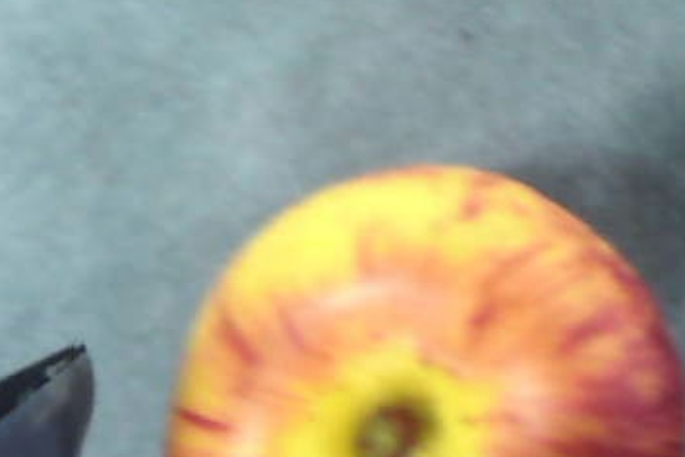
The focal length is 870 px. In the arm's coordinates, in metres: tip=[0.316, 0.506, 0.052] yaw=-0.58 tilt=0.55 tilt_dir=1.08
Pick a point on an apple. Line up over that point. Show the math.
Apple: at (426, 401)
Where the gripper would land: (411, 371)
Offset right in the image ≈ 0.003 m
Offset up in the image ≈ -0.003 m
Image right, in the arm's axes = (cos(yaw), sin(yaw)) = (cos(-0.58), sin(-0.58)) = (0.836, -0.548)
Image up, in the arm's axes = (-sin(yaw), cos(yaw)) = (0.548, 0.836)
Move = offset right × image right + offset up × image up = 0.003 × (0.836, -0.548) + (-0.003) × (0.548, 0.836) = (0.001, -0.004) m
Target = tip + move = (0.316, 0.506) + (0.001, -0.004) = (0.317, 0.502) m
Distance to move = √(0.001² + (-0.004)²) = 0.004 m
Lined up before moving (within 0.02 m)? 0.004 < 0.02, so yes
